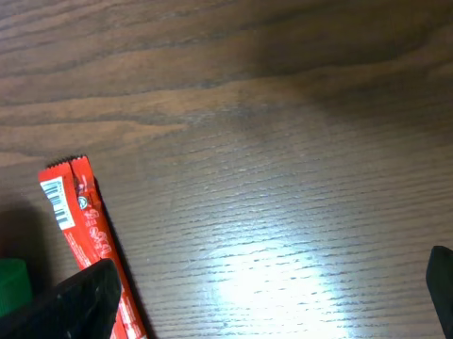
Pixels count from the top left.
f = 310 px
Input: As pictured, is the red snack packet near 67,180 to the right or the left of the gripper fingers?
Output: left
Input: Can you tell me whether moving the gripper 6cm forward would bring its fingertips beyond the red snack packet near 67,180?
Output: no
